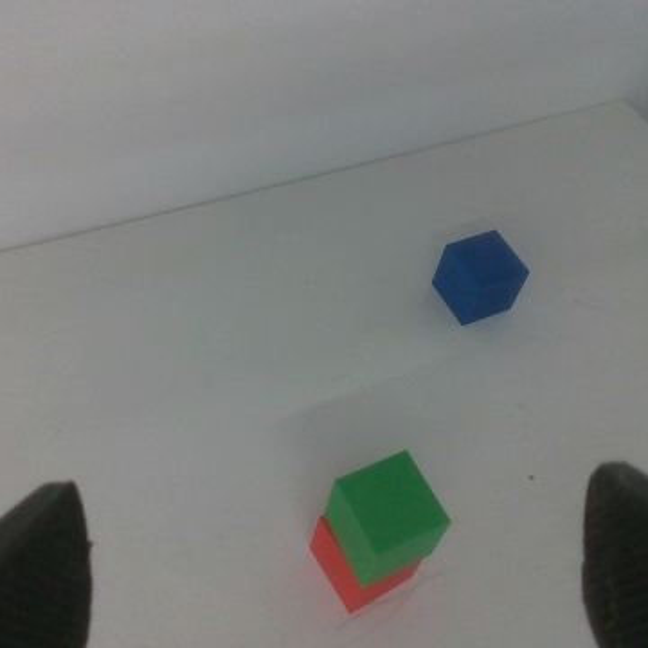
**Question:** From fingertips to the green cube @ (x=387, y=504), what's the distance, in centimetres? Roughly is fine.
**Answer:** 35

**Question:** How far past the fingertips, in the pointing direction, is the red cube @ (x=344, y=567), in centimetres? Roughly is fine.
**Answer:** 32

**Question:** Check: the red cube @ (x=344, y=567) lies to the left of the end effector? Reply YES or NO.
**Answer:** NO

